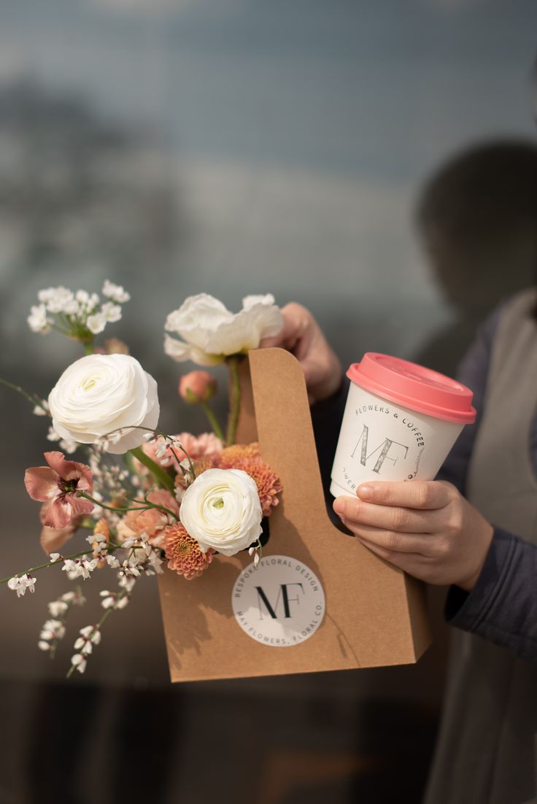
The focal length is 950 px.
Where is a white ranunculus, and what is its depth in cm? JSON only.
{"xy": [219, 328], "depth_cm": 68.7}
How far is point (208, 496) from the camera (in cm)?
62.9
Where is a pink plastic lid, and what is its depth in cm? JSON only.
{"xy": [414, 387], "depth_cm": 63.0}
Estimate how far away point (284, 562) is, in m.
0.685
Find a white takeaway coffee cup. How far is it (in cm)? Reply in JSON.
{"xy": [396, 423], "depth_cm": 63.9}
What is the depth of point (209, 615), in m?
0.686
